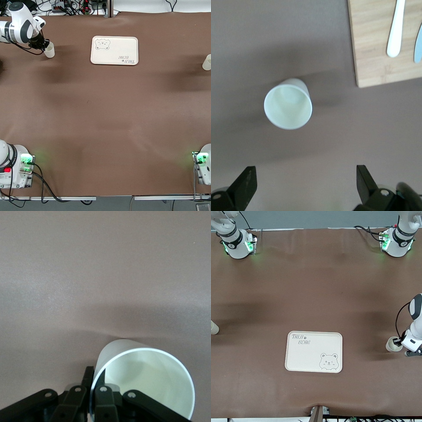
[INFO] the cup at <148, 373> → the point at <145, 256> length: 14 cm.
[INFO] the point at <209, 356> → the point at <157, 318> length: 8 cm.
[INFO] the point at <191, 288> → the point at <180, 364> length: 10 cm.
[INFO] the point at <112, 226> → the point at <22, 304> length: 14 cm.
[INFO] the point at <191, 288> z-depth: 20 cm.
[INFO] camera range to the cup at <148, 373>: 20 cm.
